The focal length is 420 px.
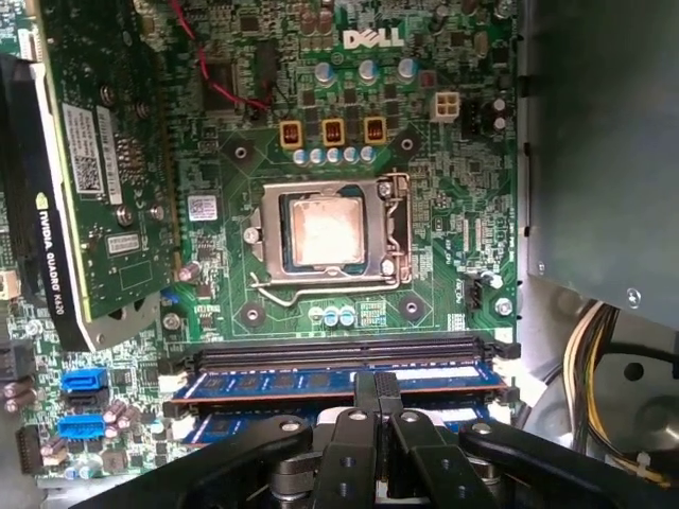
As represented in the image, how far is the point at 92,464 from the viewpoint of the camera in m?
0.21

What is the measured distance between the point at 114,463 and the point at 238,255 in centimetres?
12.4

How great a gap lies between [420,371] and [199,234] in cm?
11.8

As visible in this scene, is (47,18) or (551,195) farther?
(551,195)

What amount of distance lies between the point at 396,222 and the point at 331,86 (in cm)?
6.7

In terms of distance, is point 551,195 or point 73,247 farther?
point 551,195

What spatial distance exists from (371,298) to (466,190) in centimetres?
6.6

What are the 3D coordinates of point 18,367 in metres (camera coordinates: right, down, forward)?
(-0.150, 0.051, 0.193)

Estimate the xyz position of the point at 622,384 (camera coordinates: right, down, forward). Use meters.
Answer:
(0.145, 0.065, 0.213)

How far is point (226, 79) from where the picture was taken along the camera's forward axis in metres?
0.18

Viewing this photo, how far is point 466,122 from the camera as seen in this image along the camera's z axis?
18.7cm

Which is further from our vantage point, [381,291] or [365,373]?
[381,291]

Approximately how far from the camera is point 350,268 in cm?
19.3

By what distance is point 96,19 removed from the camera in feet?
0.46

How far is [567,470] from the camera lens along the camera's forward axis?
0.09m

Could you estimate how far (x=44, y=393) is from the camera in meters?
0.20

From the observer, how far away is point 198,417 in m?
0.19
